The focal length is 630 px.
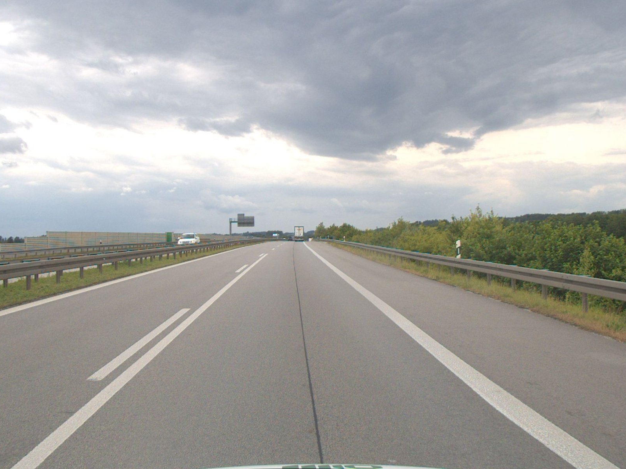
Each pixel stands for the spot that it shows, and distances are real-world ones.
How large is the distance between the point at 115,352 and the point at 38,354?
92 cm

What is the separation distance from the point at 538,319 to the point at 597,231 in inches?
484

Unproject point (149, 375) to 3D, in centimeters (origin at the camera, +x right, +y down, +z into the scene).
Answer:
(-174, 143, 670)

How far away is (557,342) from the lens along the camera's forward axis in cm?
919

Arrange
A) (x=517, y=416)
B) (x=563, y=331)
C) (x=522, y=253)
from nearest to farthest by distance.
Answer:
(x=517, y=416), (x=563, y=331), (x=522, y=253)

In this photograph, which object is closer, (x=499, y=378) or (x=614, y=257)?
(x=499, y=378)

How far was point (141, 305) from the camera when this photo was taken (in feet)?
43.5

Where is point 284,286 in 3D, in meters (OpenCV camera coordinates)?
(-0.82, 1.43, 18.02)

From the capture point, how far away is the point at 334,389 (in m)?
6.28

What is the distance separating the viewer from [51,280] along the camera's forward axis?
62.0 ft

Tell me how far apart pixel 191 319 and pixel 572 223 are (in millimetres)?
16031

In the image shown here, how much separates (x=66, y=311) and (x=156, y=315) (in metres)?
1.89

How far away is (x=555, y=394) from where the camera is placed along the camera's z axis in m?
6.24

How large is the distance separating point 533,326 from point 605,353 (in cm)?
244

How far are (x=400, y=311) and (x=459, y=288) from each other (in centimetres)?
612

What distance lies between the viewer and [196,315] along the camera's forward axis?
11.7 metres

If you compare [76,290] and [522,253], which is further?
[522,253]

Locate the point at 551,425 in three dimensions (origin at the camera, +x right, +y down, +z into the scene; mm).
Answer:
(1935, 1482, 5182)

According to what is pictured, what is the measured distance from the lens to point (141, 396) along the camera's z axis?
19.6ft

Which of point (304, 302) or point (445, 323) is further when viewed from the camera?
point (304, 302)

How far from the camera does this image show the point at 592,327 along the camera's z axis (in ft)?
34.3

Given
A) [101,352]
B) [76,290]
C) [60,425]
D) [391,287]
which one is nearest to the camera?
[60,425]

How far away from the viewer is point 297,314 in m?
12.0
